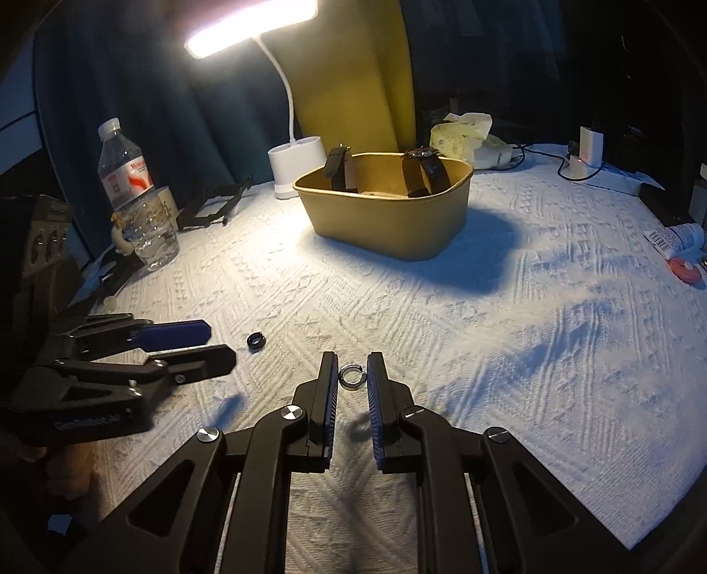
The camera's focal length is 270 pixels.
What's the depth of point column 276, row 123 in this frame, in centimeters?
~42.7 cm.
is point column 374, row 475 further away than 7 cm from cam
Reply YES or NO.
YES.
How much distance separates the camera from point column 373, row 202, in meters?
~0.187 m.
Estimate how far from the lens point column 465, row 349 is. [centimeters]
~14.1 cm.
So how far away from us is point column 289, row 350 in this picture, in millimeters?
~168 mm.
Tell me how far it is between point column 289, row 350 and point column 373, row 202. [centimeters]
~11.7 cm.
